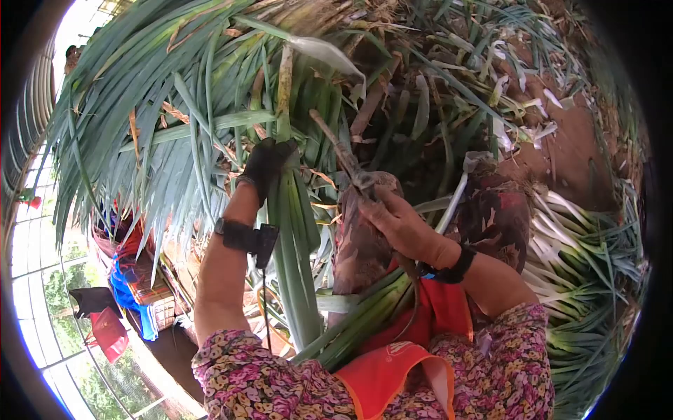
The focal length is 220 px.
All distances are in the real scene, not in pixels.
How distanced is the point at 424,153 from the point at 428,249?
1.583ft

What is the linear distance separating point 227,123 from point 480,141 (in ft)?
2.432

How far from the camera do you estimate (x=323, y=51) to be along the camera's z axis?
15.65 inches

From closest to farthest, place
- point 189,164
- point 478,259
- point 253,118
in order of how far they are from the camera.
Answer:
point 478,259, point 253,118, point 189,164

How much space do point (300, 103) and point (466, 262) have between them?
0.448m

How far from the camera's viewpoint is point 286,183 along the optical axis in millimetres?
354

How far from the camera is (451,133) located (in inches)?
22.27

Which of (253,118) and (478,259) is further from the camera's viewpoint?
(253,118)

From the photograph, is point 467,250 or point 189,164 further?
point 189,164

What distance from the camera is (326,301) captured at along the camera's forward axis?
34.0 centimetres

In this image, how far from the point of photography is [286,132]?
0.366 metres

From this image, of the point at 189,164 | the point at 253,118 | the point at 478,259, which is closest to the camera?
the point at 478,259

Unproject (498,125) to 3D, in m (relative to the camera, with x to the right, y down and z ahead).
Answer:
(0.579, -0.296, 0.524)

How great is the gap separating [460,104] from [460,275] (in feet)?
1.833

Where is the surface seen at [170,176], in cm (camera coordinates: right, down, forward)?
(-37.5, -8.3, 40.5)

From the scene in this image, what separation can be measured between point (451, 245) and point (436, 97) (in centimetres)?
55.0

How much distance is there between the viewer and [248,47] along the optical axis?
1.234ft

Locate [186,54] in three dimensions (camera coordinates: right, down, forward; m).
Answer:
(-0.306, -0.340, 0.291)

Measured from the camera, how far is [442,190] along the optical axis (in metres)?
0.577

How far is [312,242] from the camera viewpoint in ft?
1.180

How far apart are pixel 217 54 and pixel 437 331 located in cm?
74.5

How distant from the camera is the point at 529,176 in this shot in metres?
0.526
